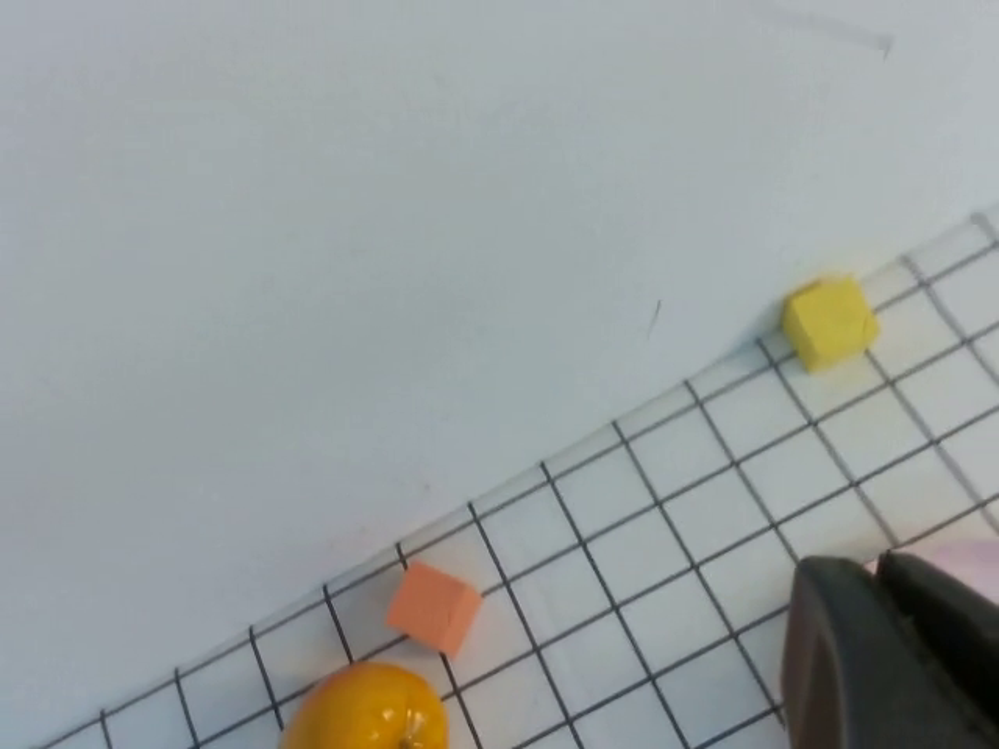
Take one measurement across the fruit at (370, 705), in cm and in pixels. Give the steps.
True size: about 7.2 cm
Edge pixels: (302, 705), (444, 705)
Size in pixels = 444 - 302 = 142 px
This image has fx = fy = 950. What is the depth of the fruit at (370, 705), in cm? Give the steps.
Distance = focal length * true size / size in pixels = 950 * 7.2 / 142 = 48.2 cm
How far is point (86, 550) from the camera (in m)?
0.401
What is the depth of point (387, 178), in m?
0.312
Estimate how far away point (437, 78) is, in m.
0.287
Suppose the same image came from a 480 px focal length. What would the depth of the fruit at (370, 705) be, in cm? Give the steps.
Distance = focal length * true size / size in pixels = 480 * 7.2 / 142 = 24.3 cm
